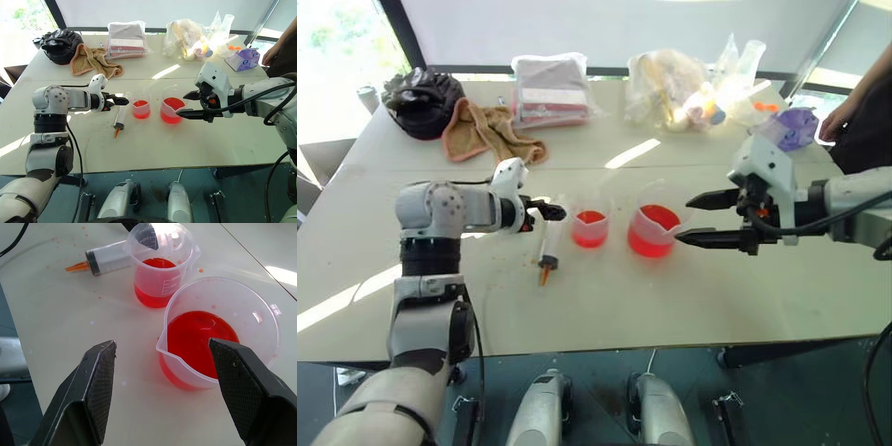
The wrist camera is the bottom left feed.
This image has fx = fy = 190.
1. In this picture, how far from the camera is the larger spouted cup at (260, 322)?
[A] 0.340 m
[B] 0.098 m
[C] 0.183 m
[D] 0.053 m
[C]
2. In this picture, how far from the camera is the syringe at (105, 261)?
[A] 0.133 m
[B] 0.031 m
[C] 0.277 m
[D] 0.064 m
[C]
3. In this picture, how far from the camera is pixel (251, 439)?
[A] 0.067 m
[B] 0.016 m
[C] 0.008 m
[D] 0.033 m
[A]
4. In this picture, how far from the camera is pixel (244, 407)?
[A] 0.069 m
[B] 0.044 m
[A]
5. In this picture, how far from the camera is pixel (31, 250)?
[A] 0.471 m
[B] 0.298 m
[B]
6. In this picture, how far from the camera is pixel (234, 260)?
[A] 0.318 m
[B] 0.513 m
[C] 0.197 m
[A]
